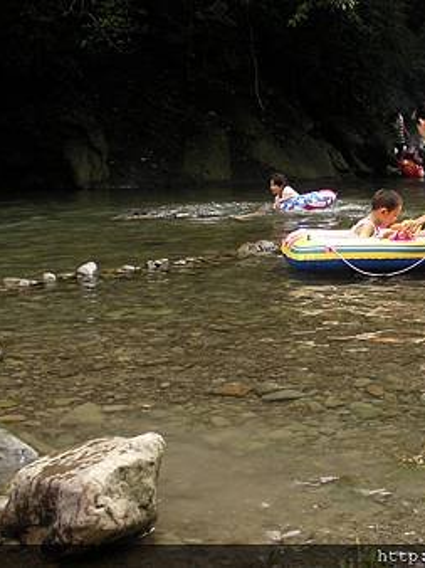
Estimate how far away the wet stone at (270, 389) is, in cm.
431.6
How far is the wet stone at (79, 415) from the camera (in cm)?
391.6
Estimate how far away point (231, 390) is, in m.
4.27
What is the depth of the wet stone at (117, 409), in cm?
400.0
